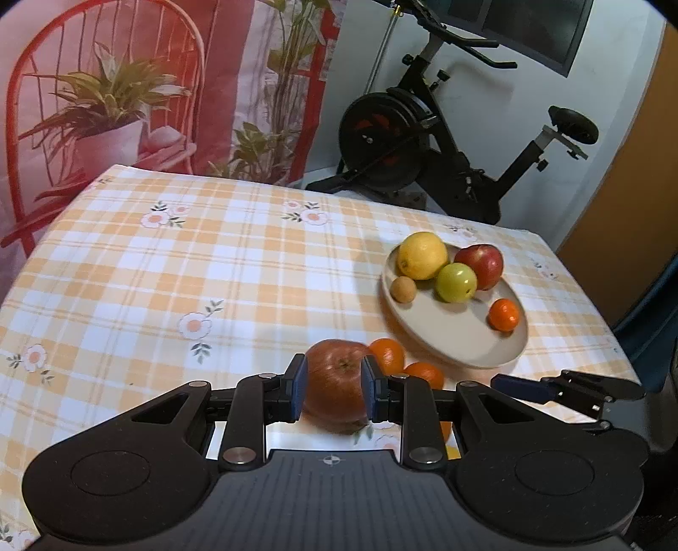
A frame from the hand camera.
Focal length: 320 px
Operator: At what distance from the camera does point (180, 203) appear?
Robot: 15.0 inches
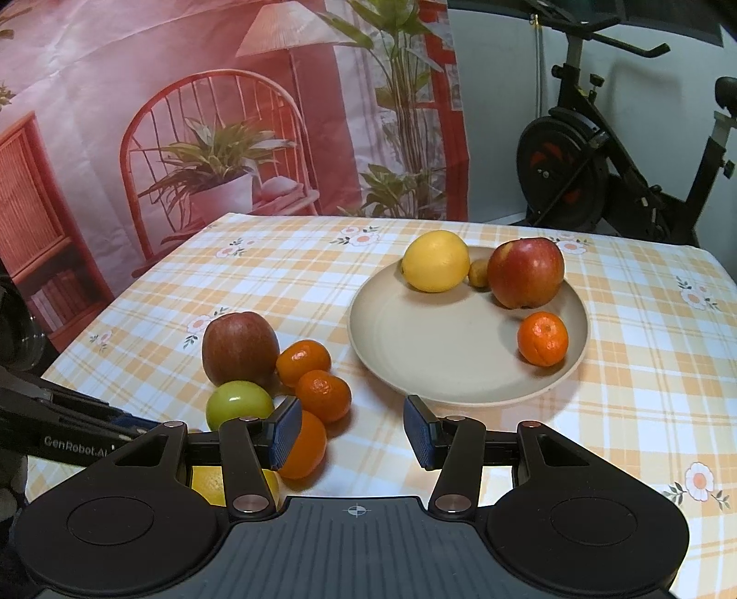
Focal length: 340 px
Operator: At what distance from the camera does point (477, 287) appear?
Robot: 12.1 inches
